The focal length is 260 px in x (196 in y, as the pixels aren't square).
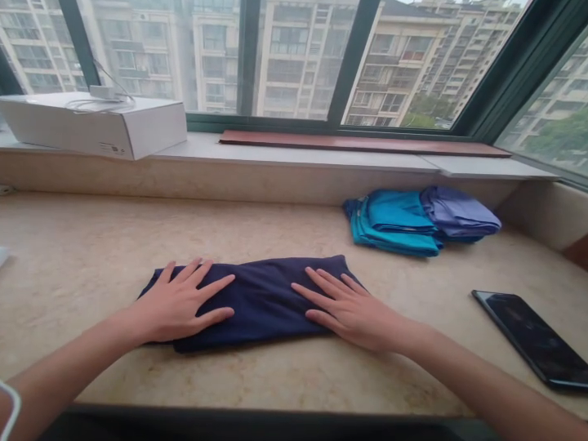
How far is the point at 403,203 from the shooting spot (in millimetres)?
689

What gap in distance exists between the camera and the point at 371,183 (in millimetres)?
704

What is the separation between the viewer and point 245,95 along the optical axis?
733 millimetres

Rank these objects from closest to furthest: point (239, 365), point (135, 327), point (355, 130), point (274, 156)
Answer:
point (135, 327) < point (239, 365) < point (274, 156) < point (355, 130)

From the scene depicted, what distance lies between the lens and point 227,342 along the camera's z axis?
35.9cm

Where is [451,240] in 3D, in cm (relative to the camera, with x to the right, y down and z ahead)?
(35.9, 5.7, 68.1)

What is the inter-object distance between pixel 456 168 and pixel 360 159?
230 millimetres

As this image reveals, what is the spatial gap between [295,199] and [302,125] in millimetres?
327

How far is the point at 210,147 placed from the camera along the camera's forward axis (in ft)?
2.102

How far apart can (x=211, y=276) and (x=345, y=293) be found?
21.3 cm

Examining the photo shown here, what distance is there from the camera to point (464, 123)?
3.045 feet

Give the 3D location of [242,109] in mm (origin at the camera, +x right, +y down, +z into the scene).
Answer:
(-162, -466, 765)

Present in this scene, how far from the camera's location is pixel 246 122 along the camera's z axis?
2.464 ft

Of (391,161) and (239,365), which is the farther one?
(391,161)

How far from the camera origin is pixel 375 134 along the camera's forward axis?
2.903 feet

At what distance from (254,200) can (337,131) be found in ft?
1.377

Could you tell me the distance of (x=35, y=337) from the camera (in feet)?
1.045

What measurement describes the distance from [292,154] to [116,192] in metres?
0.511

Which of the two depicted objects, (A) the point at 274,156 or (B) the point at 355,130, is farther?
(B) the point at 355,130

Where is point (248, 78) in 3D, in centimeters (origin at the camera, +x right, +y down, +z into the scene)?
(-12.7, -53.6, 67.8)

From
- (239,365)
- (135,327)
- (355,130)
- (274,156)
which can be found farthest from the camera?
(355,130)

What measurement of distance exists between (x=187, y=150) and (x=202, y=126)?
0.159 metres

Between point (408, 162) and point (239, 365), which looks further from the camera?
point (408, 162)
